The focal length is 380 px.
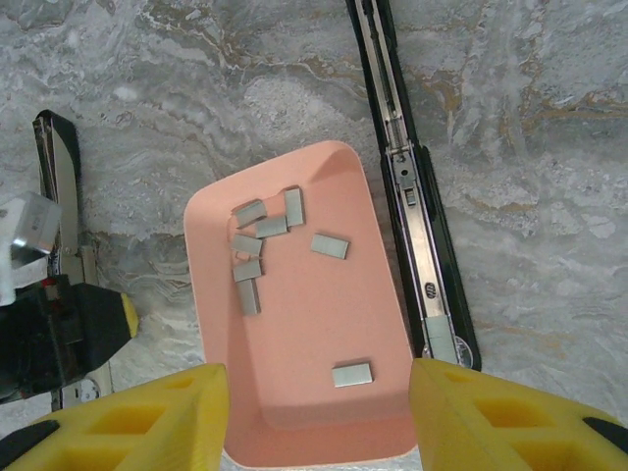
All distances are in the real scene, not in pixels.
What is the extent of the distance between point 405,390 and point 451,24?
24.1 cm

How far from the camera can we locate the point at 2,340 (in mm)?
213

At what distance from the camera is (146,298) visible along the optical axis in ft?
1.07

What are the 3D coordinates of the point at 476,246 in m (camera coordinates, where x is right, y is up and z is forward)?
(0.099, -0.007, 0.234)

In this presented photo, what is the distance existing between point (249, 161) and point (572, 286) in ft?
0.76

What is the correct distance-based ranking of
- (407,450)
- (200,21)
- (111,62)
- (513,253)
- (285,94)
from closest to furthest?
1. (407,450)
2. (513,253)
3. (285,94)
4. (200,21)
5. (111,62)

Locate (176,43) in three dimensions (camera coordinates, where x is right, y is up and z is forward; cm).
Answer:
(-12.6, 17.5, 34.5)

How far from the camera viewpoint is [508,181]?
0.23 meters

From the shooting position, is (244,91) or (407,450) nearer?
(407,450)

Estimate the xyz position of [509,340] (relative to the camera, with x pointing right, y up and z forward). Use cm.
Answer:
(11.3, -6.1, 22.2)

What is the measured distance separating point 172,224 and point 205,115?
0.317 ft

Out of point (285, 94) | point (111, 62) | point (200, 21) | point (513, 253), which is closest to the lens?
point (513, 253)

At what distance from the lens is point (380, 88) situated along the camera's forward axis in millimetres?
241

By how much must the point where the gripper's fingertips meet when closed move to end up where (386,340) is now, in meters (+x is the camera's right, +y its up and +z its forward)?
(0.045, -0.032, 0.153)

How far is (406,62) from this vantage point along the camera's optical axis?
0.860ft

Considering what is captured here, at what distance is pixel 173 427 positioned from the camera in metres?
0.06

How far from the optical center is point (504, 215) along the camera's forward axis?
0.753ft

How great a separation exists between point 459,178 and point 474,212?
0.078 feet

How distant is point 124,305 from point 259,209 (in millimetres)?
125

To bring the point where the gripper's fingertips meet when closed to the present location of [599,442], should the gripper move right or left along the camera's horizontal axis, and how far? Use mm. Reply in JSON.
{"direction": "right", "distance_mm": 41}

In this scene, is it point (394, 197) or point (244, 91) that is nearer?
point (394, 197)

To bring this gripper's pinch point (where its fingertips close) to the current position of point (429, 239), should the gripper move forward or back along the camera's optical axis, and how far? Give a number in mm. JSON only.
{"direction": "forward", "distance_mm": 124}

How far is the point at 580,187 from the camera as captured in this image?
0.22 metres

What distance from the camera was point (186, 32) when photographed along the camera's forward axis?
13.44 inches

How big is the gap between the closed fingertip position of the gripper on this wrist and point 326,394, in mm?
179

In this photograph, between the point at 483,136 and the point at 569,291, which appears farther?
the point at 483,136

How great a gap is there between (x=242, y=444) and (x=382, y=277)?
0.14 metres
